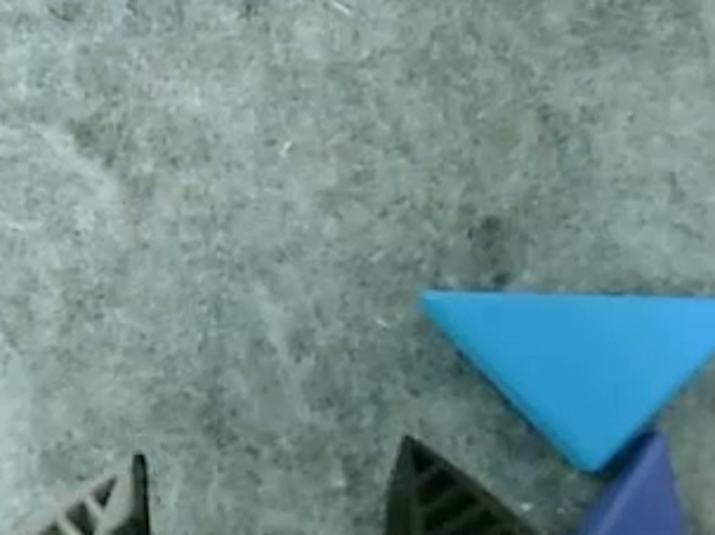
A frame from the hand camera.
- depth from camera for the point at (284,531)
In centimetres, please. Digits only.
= 14.9
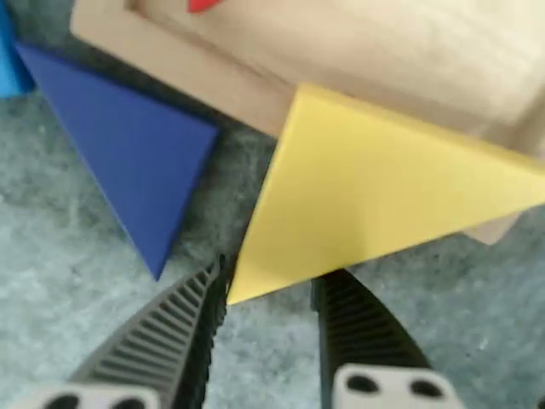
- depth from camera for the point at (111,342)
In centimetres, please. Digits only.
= 8.6
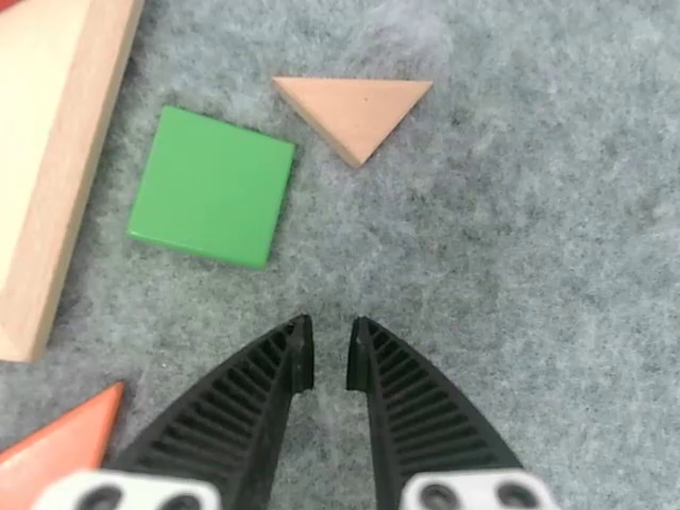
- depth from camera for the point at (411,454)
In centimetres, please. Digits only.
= 8.0
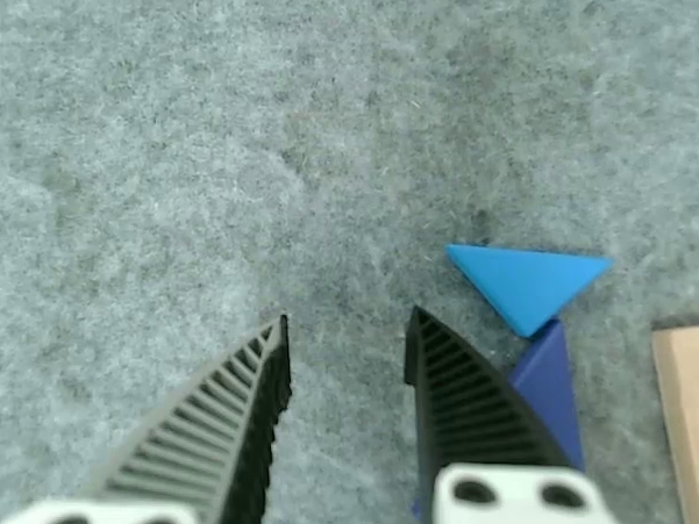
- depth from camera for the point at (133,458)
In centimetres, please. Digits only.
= 8.4
